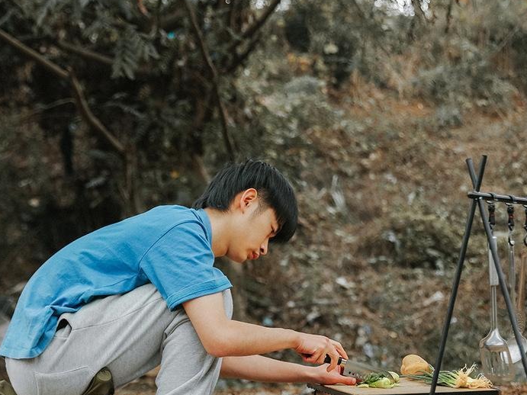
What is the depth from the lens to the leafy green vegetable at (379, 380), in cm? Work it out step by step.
Edge pixels: (359, 381), (399, 381)
True span parallel to the image plane ≈ 12.7 cm
Apparent span = 399 - 359 = 40 px
Focal length ≈ 820 px
Depth = focal length * true span / apparent span = 820 * 12.7 / 40 = 260.4 cm
